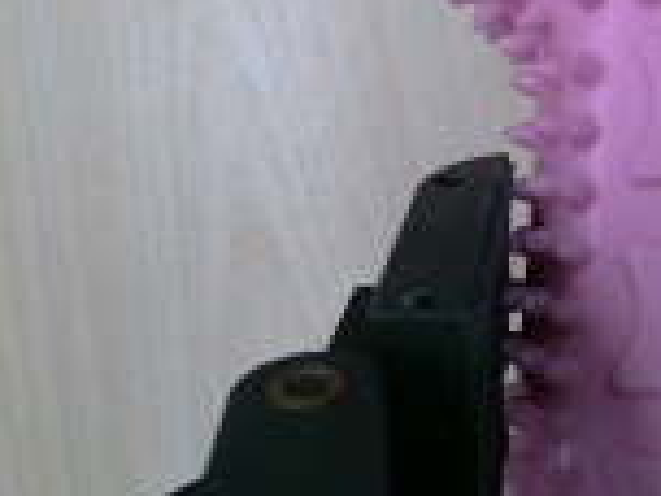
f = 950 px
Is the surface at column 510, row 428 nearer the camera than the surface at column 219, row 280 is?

yes

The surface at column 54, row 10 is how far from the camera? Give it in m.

Maybe 0.217 m.

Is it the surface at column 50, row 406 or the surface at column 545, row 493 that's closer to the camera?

The closer one is the surface at column 545, row 493.

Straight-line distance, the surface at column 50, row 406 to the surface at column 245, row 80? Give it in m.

They're about 0.077 m apart.

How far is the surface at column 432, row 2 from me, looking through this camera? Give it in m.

Maybe 0.191 m.

